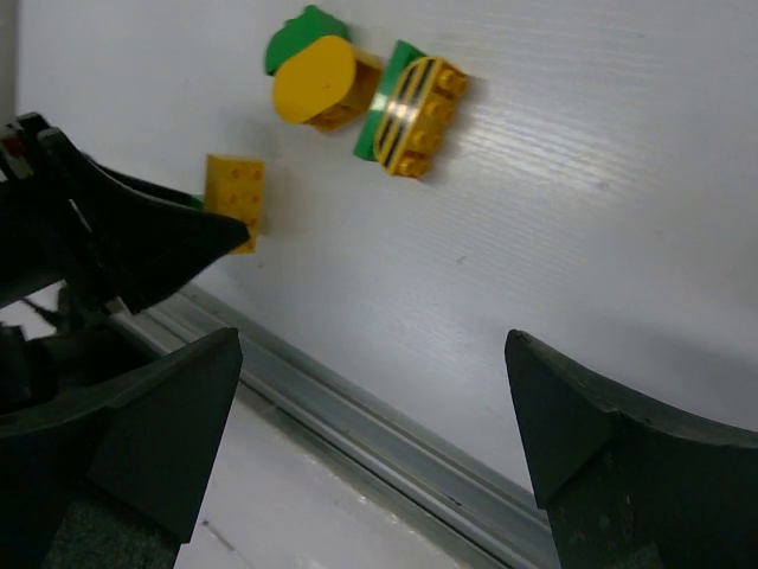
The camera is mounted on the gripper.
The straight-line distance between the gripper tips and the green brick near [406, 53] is 16.1 centimeters.
